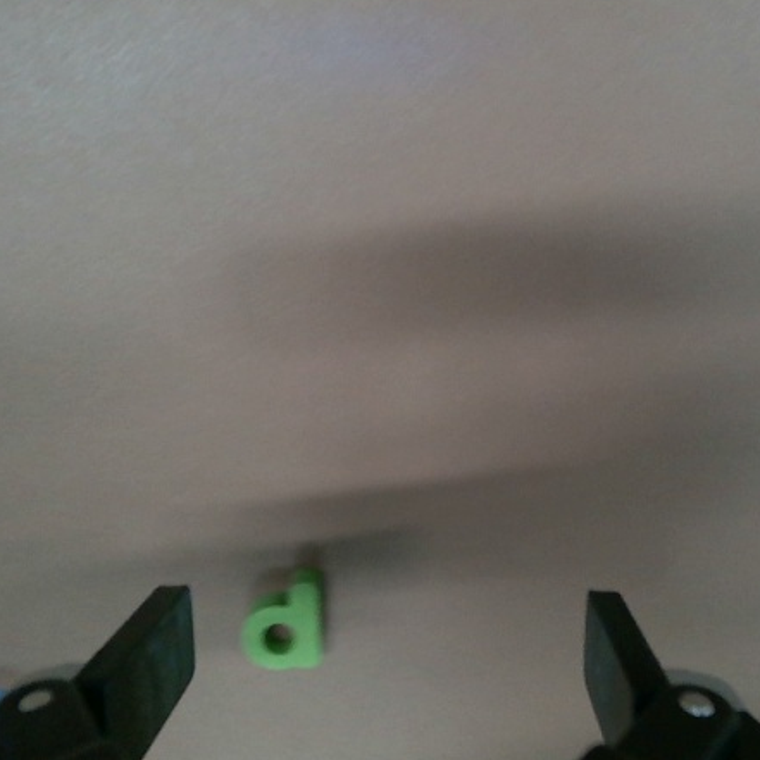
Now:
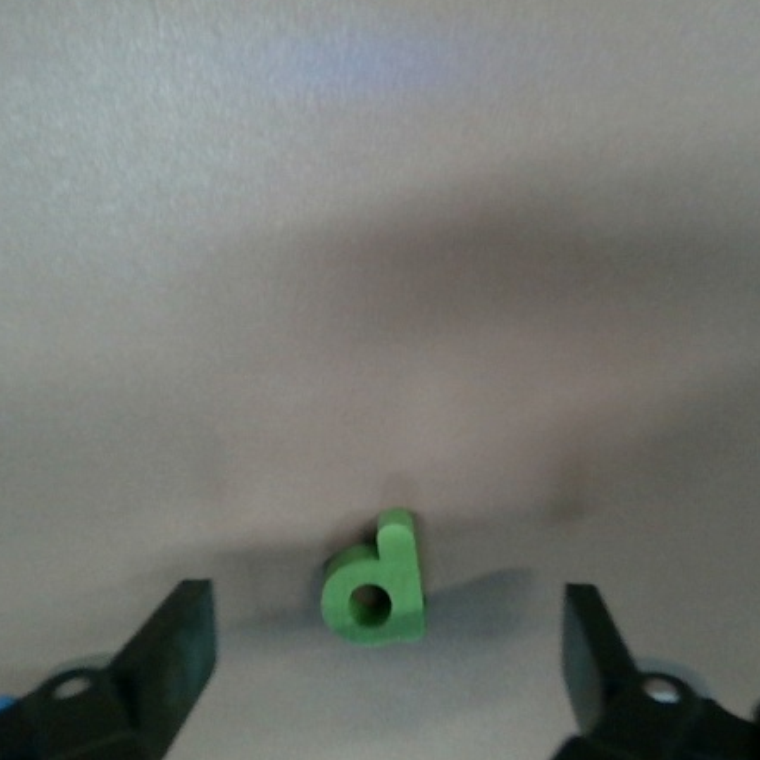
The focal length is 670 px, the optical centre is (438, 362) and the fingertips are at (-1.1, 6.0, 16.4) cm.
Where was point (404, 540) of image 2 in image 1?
[310, 592]
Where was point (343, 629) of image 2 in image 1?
[255, 654]
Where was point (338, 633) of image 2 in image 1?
[250, 655]
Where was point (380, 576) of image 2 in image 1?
[288, 617]
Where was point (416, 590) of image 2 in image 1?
[315, 629]
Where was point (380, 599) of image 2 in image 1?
[287, 635]
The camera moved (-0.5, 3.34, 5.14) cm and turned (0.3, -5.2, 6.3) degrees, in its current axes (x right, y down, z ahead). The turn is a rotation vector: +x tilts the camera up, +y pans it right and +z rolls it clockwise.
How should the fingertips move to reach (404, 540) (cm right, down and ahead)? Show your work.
Same point in image 1: (310, 592)
Lens distortion: small
Without the rotation = (310, 592) rotated by (-0.3, 5.2, -6.3) degrees = (398, 603)
Shift in y = 603 - 540 = 63 px
Pixels from centre = 603 - 362 = 241 px
Depth = (focal length × move down - pixels from centre × move ahead) / shift = (670 × 3.34 - 241 × 5.14) / 63 = (2237.8 - 1238.74) / 63 = 999.06 / 63 = 15.9 cm
Right of the camera = (x - centre x) × depth / focal length = (404 - 438) × 15.9 / 670 = -0.8 cm
Down from the camera = (y - centre y) × depth / focal length = (540 - 362) × 15.9 / 670 = 4.2 cm
Offset = (right, down, depth) - fingertips = (-0.8, 4.2, 15.9) - (-1.1, 6.0, 16.4) = (0.3, -1.8, -0.5) cm
Between the fingers? maybe
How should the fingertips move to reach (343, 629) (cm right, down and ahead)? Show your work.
Same point in image 1: (255, 654)
Lens distortion: small, but the parallax is too slight for a reliable depth
Depth by eye ≈ 15.8 cm
Right of the camera = (x - centre x) × depth / focal length = (343 - 438) × 15.8 / 670 = -2.2 cm
Down from the camera = (y - centre y) × depth / focal length = (629 - 362) × 15.8 / 670 = 6.3 cm
Offset = (right, down, depth) - fingertips = (-2.2, 6.3, 15.8) - (-1.1, 6.0, 16.4) = (-1.1, 0.3, -0.6) cm
Between the fingers? yes
